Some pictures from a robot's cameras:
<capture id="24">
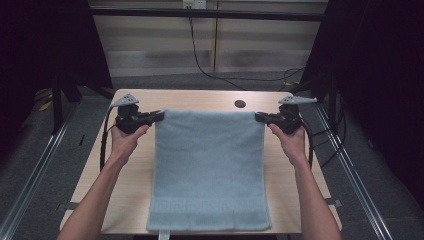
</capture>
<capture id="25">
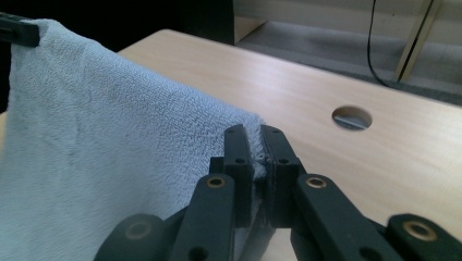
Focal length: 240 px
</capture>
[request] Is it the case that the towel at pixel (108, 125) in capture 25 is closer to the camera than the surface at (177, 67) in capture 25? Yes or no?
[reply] yes
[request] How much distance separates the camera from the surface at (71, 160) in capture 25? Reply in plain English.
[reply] It's 17.5 cm away.
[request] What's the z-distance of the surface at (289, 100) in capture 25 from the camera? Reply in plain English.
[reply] It's roughly 36.6 cm from the lens.
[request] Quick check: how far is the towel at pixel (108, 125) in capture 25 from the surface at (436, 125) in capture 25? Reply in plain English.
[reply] Somewhere around 36.2 cm.
